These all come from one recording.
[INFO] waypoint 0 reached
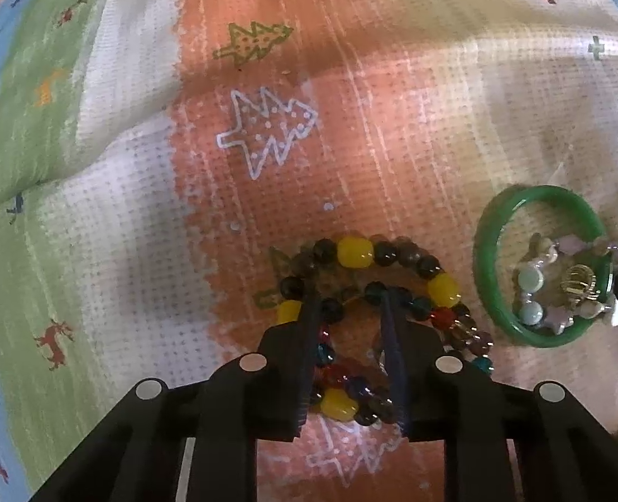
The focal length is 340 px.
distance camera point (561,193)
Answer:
4.9 inches.
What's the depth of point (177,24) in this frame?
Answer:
6.2 inches.
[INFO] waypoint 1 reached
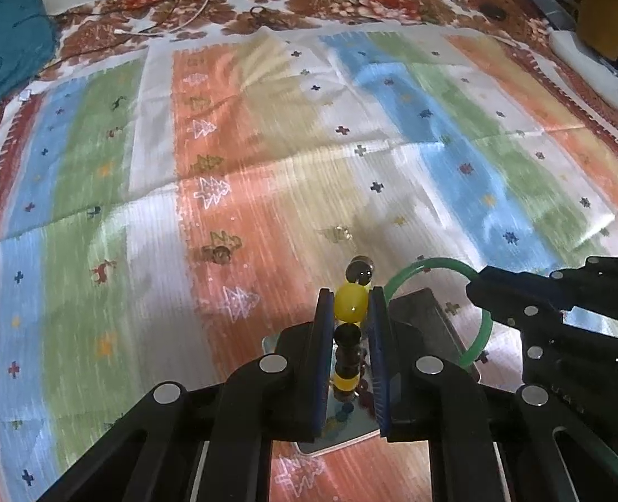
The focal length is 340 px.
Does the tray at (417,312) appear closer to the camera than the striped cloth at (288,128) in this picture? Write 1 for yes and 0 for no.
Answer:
1
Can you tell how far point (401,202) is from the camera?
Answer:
15.5 inches.
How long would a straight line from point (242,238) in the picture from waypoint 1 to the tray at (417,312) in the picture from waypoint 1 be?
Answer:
7.7 inches.
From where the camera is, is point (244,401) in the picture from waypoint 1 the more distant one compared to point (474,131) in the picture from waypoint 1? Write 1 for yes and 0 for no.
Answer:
0
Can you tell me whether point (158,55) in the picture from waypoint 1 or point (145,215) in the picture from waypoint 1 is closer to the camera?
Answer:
Point (145,215) in the picture from waypoint 1.
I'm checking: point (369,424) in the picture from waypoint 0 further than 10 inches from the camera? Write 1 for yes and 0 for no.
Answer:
0
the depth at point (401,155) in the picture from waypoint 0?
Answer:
5.4 inches.
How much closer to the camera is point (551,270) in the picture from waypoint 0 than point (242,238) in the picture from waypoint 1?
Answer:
9.4 inches.
